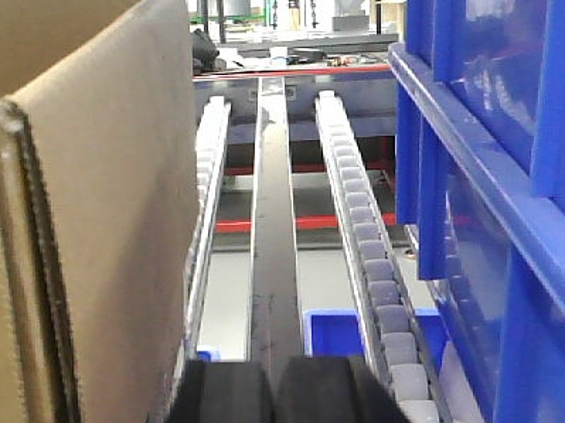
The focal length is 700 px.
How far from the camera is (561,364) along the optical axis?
294 mm

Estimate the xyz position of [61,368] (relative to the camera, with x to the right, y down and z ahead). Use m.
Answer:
(-0.060, 0.043, 0.190)

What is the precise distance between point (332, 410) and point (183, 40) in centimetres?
30.8

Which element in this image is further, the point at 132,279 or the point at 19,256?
the point at 132,279

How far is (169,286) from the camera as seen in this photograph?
346mm

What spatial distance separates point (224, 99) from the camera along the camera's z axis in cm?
98.9

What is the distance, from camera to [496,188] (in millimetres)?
306

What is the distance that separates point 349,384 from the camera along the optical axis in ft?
0.324

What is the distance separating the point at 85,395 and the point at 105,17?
25.1cm

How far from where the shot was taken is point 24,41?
403 millimetres

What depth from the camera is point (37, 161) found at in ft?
0.533

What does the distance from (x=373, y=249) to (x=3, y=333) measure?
0.459m

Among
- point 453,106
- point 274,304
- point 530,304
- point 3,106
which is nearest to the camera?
point 3,106

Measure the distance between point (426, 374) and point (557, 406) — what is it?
0.575ft

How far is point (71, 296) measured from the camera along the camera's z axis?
189mm

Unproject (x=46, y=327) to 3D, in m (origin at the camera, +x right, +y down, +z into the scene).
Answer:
(-0.061, 0.030, 0.179)

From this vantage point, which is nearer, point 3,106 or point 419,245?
point 3,106

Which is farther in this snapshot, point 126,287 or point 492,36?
point 492,36

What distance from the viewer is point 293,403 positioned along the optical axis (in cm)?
9.5

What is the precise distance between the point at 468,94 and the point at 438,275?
0.173 meters

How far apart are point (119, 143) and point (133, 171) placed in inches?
0.93

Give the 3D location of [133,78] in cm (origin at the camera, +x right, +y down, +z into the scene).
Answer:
(-5.6, -5.0, 26.2)

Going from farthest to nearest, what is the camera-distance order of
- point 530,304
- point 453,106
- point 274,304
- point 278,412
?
point 274,304, point 453,106, point 530,304, point 278,412
